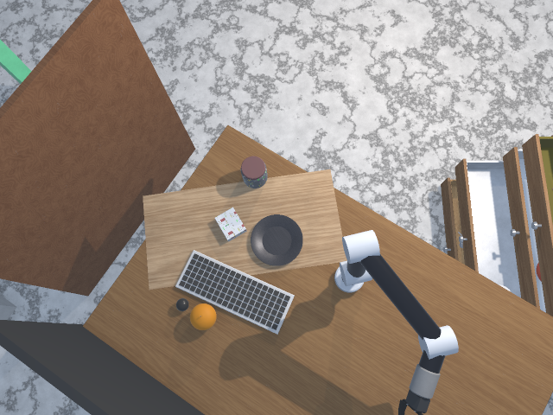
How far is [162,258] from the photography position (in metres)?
1.540

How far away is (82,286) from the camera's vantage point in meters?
2.041

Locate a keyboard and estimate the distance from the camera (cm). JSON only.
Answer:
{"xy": [235, 291], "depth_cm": 149.1}

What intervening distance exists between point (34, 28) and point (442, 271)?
7.855 ft

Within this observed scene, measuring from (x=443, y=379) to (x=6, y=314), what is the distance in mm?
1831

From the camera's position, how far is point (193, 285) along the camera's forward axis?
1500 mm

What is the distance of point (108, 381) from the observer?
115.0cm

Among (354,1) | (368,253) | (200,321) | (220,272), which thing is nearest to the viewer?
(368,253)

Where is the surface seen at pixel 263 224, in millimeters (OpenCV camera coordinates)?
(-44, 55, 1547)

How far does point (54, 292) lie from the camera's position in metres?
2.154

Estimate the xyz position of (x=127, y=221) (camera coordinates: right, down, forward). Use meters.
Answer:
(-0.659, 0.063, 2.086)

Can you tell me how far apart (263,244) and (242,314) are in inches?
9.14

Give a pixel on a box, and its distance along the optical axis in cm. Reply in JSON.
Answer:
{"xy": [231, 224], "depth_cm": 153.3}

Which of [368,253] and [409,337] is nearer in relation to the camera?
[368,253]

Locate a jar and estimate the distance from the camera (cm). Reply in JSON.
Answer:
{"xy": [254, 172], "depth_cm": 150.4}

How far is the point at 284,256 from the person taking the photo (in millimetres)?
1521

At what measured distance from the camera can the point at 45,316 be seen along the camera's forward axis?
212.8 cm

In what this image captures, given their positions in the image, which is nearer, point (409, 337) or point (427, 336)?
point (427, 336)

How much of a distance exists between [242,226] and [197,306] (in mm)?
289

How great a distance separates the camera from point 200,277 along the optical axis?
4.938 ft

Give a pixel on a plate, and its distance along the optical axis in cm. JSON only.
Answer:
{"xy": [276, 239], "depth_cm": 154.1}
